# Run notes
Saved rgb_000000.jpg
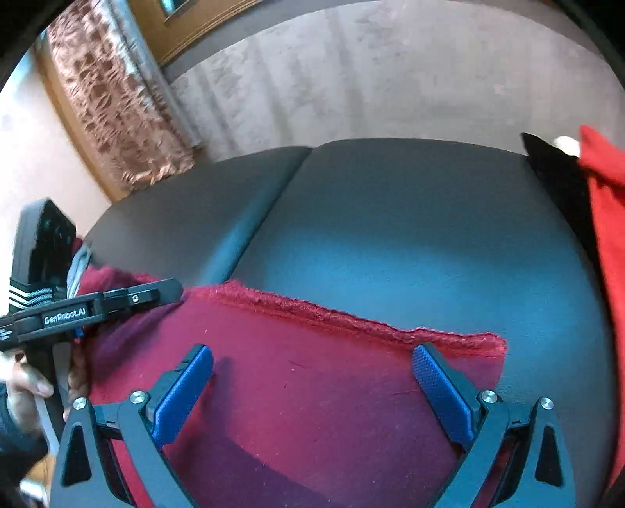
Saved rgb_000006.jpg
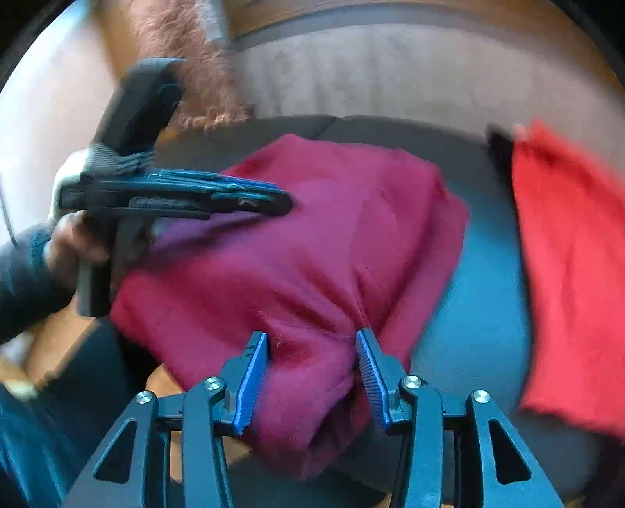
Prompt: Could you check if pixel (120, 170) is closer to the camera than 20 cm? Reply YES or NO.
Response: YES

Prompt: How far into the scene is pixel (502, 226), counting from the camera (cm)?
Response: 24.9 cm

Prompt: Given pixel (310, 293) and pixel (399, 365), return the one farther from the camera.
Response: pixel (310, 293)

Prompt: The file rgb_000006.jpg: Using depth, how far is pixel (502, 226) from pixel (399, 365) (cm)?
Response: 28.9 cm

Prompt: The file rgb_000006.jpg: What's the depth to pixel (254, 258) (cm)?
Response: 13.9 cm

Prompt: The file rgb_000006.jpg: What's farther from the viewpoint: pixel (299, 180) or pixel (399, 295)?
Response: pixel (299, 180)

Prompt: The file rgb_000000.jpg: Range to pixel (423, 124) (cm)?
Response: 35.3 cm

